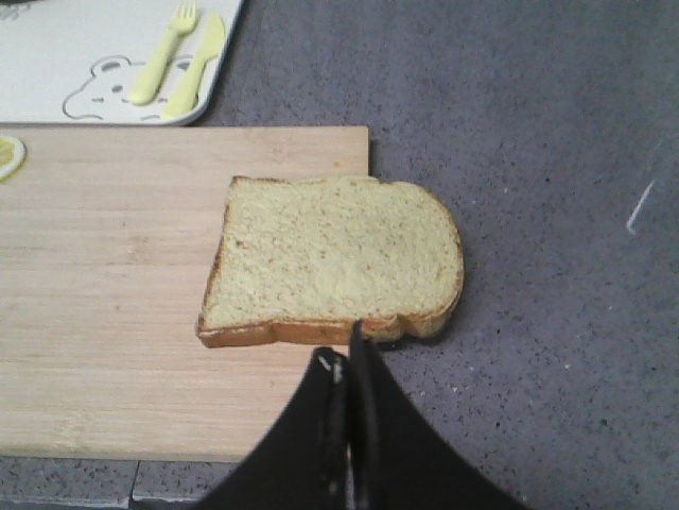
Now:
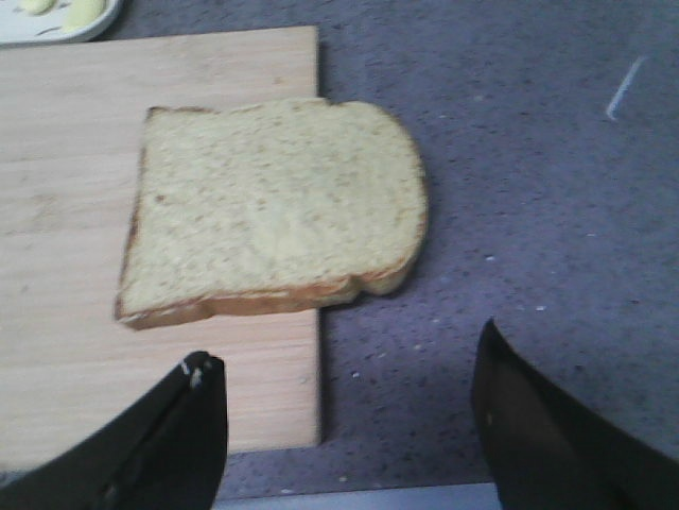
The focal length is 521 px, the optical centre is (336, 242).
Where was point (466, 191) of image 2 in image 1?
[496, 263]
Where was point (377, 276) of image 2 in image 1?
[420, 318]
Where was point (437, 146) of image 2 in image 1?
[471, 225]
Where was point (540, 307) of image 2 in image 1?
[566, 365]
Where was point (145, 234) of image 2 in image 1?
[226, 269]
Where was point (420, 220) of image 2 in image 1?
[458, 276]
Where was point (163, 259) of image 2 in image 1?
[240, 289]
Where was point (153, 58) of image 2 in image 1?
[235, 142]
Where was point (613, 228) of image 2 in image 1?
[629, 302]
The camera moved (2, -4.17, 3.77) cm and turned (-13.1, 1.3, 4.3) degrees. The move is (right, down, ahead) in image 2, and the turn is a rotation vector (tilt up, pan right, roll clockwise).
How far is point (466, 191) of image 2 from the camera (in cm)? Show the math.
In image 1: (496, 263)
Lens distortion: small
Corrected for the turn = (496, 263) rotated by (13.1, -1.3, -4.3) degrees = (483, 131)
Shift in y = 131 - 191 = -60 px
Pixels from centre = 131 - 242 = -111 px
Depth = (focal length * move down - pixels from centre * move ahead) / shift = (521 * (-4.17) - (-111) * 3.77) / (-60) = (-2172.57 - (-418.47)) / (-60) = -1754.1 / (-60) = 29.2 cm
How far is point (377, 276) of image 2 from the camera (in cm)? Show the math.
In image 1: (420, 318)
Lens distortion: small
Corrected for the turn = (420, 318) rotated by (13.1, -1.3, -4.3) degrees = (408, 192)
Shift in y = 192 - 276 = -84 px
Pixels from centre = 192 - 242 = -50 px
Depth = (focal length * move down - pixels from centre * move ahead) / shift = (521 * (-4.17) - (-50) * 3.77) / (-84) = (-2172.57 - (-188.5)) / (-84) = -1984.07 / (-84) = 23.6 cm
